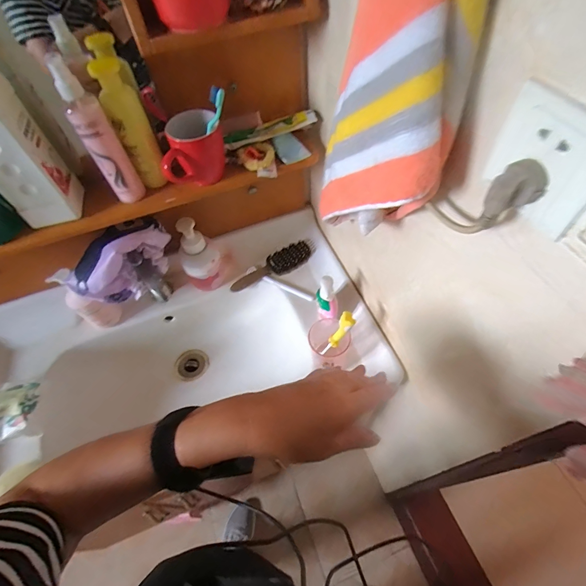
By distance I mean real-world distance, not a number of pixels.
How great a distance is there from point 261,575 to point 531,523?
129.8cm

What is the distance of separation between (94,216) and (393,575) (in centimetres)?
125.4

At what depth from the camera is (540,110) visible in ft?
0.774

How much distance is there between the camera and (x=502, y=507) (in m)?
1.288

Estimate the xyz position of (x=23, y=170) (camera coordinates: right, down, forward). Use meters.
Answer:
(-0.368, -0.169, 0.475)

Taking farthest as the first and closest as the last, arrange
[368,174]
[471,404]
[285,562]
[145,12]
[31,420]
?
1. [285,562]
2. [31,420]
3. [471,404]
4. [145,12]
5. [368,174]

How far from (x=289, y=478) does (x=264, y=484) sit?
9.6cm

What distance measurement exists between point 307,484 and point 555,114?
131.2cm

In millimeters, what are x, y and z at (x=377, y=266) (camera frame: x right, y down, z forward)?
(151, -49, 621)

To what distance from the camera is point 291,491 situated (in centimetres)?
125.4

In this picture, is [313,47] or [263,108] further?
[263,108]

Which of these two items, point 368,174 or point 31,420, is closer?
point 368,174

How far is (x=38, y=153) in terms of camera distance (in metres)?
0.477

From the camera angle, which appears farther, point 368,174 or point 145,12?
point 145,12

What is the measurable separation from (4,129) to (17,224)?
21.2cm

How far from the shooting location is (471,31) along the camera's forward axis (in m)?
0.252

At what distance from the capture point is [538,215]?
0.267 meters

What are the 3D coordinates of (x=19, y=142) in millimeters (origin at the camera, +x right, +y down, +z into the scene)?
(-347, -191, 441)

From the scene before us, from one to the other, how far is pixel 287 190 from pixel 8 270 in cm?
58.9

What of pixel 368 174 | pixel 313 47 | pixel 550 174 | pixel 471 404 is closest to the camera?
pixel 550 174

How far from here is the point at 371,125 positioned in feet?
1.068

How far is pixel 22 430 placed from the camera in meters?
0.628

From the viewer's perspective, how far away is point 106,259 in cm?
58.2
